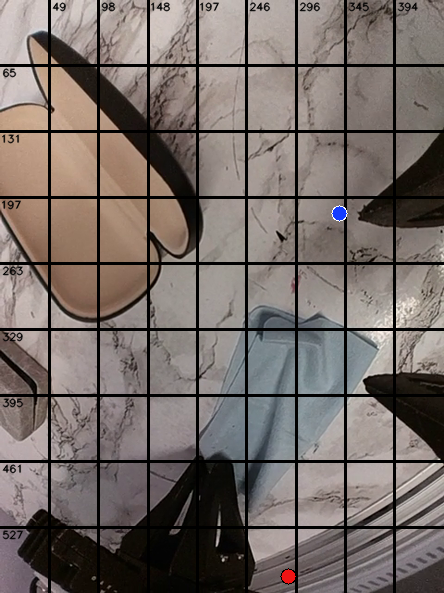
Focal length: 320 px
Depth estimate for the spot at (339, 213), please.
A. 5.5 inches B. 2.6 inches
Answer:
A
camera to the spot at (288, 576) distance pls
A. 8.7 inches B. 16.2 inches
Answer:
A
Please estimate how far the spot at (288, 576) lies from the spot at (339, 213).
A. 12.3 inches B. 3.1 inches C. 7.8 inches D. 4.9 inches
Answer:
A
